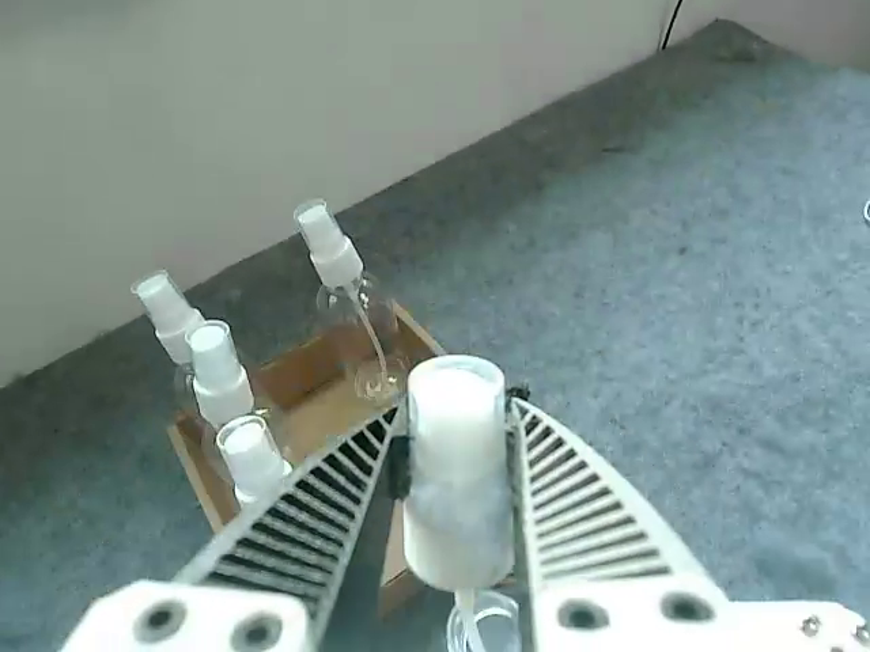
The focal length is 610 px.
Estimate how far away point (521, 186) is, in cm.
51.8
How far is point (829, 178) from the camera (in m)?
0.477
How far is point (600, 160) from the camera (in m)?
0.528
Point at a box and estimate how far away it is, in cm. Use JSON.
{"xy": [303, 379], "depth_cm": 38.9}
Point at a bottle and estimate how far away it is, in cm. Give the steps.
Position in the image: (358, 313)
Opposite edges: (319, 312), (382, 289)
Size in pixels = sqrt((382 - 319)**2 + (312 - 289)**2) = 67 px
Real size ~ 3.6 cm
Depth = focal length * real size / size in pixels = 610 * 3.6 / 67 = 32.8 cm
